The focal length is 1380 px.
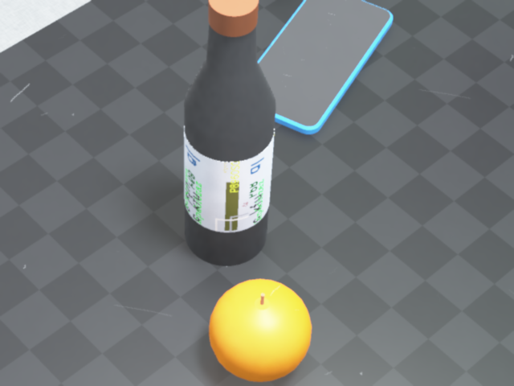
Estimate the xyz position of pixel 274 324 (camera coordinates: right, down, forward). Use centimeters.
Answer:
(1.1, 8.4, 88.6)

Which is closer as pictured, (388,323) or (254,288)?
(254,288)

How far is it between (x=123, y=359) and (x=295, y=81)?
28.3cm

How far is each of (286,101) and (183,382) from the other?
0.26 m

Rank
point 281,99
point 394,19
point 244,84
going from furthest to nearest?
point 394,19 > point 281,99 > point 244,84

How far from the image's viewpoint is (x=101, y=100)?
1.08 m

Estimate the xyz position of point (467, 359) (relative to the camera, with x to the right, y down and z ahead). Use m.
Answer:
(0.145, 0.114, 0.946)

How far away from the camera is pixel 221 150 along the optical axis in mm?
890

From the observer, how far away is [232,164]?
90.0cm

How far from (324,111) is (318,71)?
0.04 meters

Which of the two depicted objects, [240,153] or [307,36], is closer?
[240,153]

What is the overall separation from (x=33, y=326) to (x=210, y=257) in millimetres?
134

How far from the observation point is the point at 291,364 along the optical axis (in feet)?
2.95

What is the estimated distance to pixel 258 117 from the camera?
880 millimetres

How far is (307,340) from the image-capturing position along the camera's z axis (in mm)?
906

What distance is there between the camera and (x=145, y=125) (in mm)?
1069

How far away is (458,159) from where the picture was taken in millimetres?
1060
